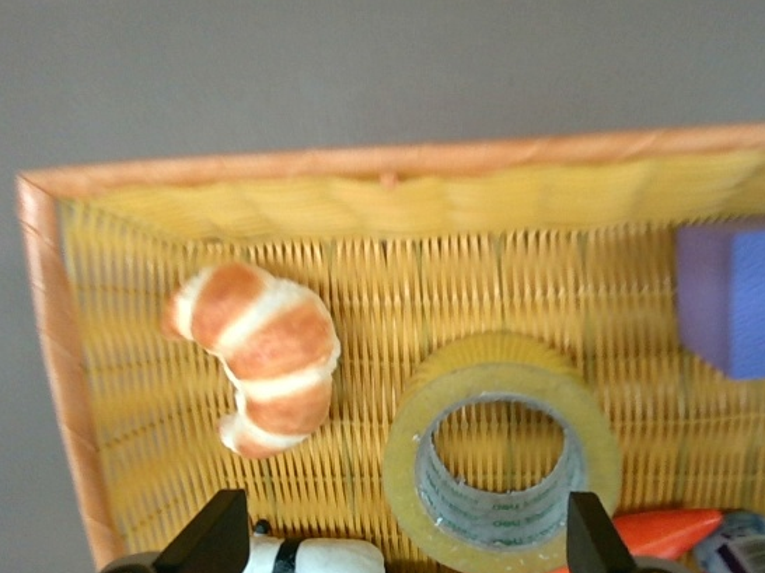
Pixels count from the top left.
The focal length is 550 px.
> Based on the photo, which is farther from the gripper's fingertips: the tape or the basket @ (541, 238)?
The basket.
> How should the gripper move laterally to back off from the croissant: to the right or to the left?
Right.
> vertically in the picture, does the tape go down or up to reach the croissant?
Up.
